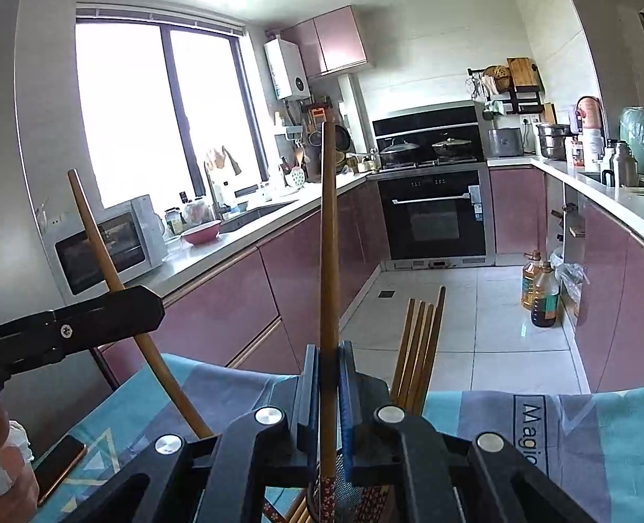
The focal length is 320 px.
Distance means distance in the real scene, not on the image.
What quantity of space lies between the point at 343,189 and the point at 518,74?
70.91 inches

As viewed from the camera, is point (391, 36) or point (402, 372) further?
point (391, 36)

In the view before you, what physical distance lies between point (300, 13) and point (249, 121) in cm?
106.4

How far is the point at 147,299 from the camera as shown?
11.3 centimetres

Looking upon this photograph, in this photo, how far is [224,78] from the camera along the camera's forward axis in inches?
80.38

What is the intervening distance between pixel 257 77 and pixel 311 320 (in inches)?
73.98

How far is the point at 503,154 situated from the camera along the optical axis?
195.4 cm

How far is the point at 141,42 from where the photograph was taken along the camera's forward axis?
1360 millimetres

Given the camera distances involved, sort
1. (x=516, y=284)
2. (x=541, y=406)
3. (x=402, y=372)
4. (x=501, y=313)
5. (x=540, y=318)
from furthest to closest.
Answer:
1. (x=516, y=284)
2. (x=501, y=313)
3. (x=540, y=318)
4. (x=541, y=406)
5. (x=402, y=372)

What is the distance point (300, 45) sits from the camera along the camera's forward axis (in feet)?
7.802

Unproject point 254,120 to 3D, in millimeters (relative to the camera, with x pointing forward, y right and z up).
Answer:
(2311, -530, 1106)

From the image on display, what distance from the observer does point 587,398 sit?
0.249 m

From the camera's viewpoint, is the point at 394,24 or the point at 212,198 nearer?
the point at 212,198

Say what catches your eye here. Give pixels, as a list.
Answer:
- phone (61, 462)

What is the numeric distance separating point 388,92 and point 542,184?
59.92 inches

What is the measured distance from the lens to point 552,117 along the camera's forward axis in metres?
1.806

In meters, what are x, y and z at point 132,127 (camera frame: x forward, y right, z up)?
(1.392, -1.006, 0.726)

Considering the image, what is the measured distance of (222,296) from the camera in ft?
3.432
